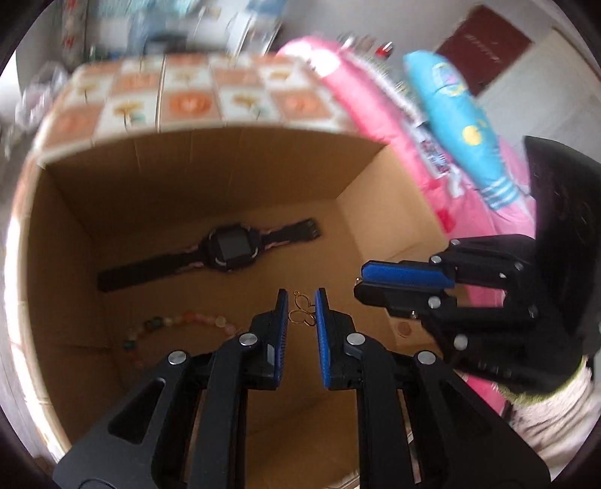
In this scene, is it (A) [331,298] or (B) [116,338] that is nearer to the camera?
(B) [116,338]

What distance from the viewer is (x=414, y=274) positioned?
11.4cm

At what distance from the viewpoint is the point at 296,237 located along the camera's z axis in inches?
9.61

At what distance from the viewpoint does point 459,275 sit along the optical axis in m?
0.111

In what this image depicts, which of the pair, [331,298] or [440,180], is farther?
[440,180]

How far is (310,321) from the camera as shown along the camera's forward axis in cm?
21.2

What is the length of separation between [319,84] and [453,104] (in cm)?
39.6

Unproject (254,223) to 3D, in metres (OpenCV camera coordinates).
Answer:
(-0.048, -0.017, 0.232)

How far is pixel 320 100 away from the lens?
0.382 meters

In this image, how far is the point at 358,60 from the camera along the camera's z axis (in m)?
0.479

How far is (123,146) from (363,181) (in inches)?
9.30

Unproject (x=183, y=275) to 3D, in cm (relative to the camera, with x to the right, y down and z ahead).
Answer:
(-10.4, 3.1, 18.2)

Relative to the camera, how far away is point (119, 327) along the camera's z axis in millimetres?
136

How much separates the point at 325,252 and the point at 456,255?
155mm

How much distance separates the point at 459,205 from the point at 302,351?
426mm

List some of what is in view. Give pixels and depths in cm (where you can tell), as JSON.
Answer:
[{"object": "black watch", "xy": [230, 249], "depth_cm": 19.7}, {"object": "open cardboard box", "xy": [67, 225]}, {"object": "pastel bead bracelet", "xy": [177, 327]}, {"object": "blue pillow", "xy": [453, 112], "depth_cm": 46.6}]

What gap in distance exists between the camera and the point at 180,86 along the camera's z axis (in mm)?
282

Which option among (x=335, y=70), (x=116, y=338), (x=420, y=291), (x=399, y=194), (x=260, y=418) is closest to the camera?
(x=420, y=291)
